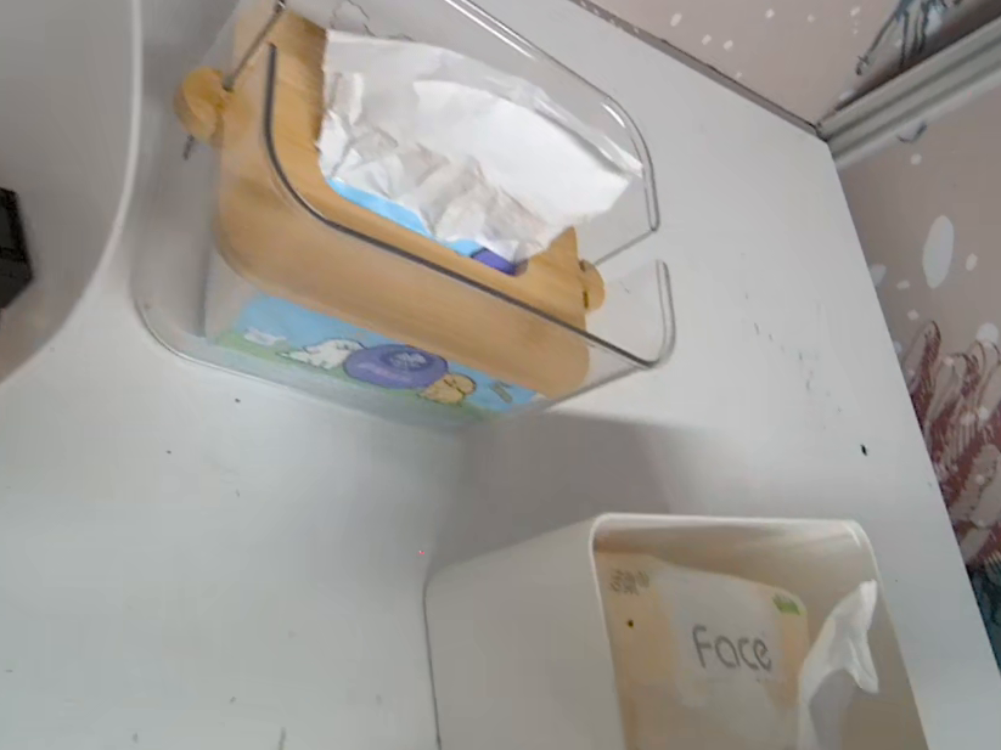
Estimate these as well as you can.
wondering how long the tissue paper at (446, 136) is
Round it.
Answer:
0.12 m
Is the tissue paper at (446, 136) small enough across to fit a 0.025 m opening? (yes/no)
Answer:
no
